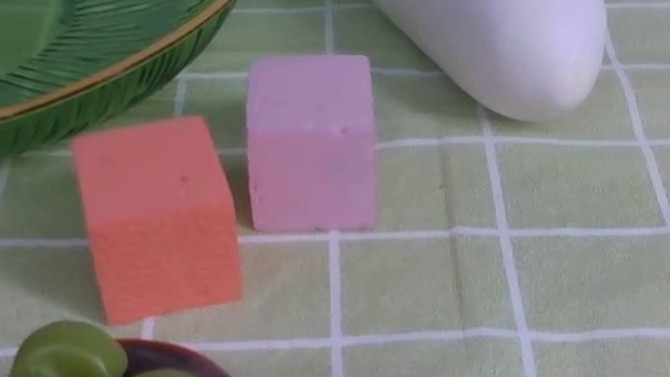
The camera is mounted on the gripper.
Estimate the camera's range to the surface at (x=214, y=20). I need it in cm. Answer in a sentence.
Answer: The z-distance from the camera to the surface at (x=214, y=20) is 34.0 centimetres.
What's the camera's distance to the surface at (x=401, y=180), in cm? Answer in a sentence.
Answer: The camera's distance to the surface at (x=401, y=180) comes out to 33.0 centimetres.
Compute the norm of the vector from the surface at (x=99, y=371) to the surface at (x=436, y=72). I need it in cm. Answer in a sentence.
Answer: The direct distance between the surface at (x=99, y=371) and the surface at (x=436, y=72) works out to 19.9 centimetres.
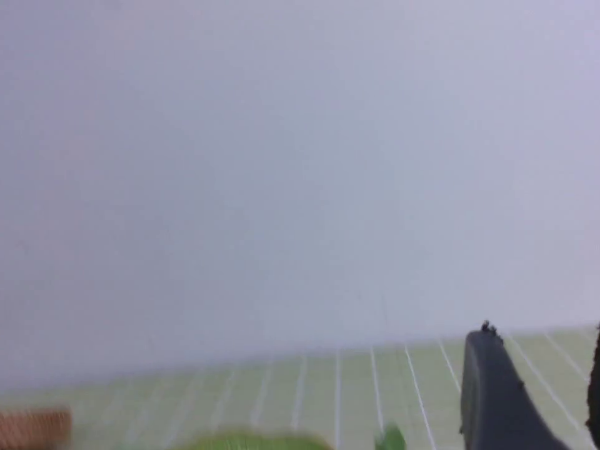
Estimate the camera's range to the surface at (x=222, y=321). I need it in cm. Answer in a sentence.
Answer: The z-distance from the camera to the surface at (x=222, y=321) is 67.7 centimetres.
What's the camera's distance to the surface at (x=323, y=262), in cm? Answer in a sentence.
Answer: The camera's distance to the surface at (x=323, y=262) comes out to 65.3 centimetres.
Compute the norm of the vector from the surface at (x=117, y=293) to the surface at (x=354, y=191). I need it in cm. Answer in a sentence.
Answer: The direct distance between the surface at (x=117, y=293) and the surface at (x=354, y=191) works out to 30.1 centimetres.
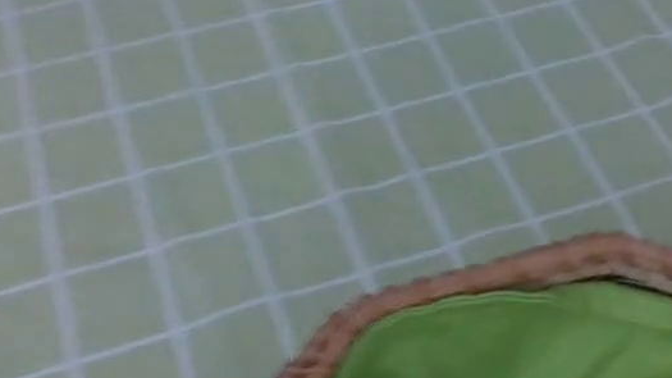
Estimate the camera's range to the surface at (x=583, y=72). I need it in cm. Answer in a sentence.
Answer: The z-distance from the camera to the surface at (x=583, y=72) is 57.4 centimetres.
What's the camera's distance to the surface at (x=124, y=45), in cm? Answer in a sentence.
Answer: The camera's distance to the surface at (x=124, y=45) comes out to 62.4 centimetres.
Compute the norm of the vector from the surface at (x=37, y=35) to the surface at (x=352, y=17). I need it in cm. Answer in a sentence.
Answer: The direct distance between the surface at (x=37, y=35) and the surface at (x=352, y=17) works out to 16.1 centimetres.
